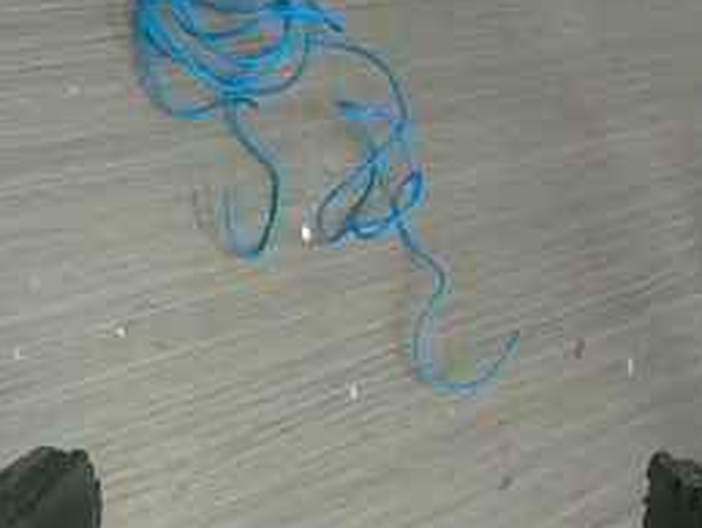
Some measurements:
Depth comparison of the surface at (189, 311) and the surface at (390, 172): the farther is the surface at (390, 172).
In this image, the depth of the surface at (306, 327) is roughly 39.0 centimeters.
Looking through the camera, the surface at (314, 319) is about 39.3 centimeters away.
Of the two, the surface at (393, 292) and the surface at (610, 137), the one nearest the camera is the surface at (393, 292).
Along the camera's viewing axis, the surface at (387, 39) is 42.2 centimeters out.
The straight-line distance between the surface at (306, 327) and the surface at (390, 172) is 7.2 centimeters.
